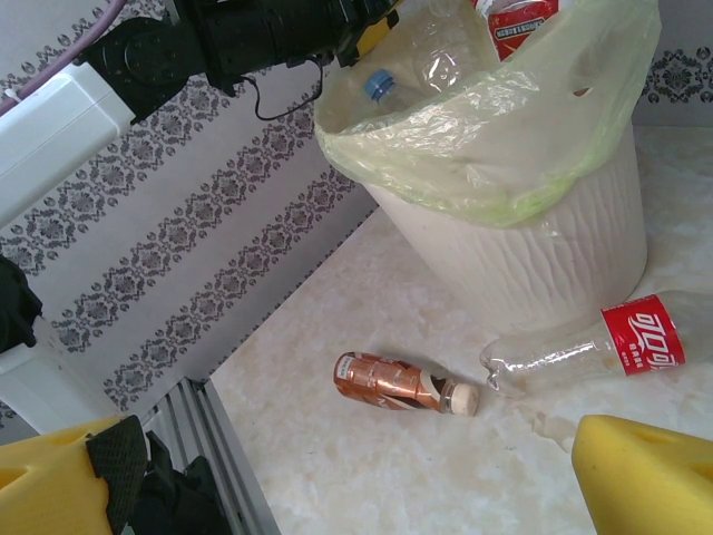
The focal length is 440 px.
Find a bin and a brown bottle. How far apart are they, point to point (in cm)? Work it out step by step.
Bin: at (535, 244), depth ≈ 36.4 cm
Brown bottle: at (394, 382), depth ≈ 47.6 cm
Offset in the image plane ≈ 17.9 cm
Depth offset = 47.6 − 36.4 = 11.2 cm
Distance = √(offset in the image plane² + depth offset²) = √(17.9² + 11.2²) = 21.1 cm
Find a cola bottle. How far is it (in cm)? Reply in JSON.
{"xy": [592, 348], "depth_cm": 39.2}
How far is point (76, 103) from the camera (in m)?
0.317
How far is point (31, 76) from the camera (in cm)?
58.5
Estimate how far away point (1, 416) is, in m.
0.659
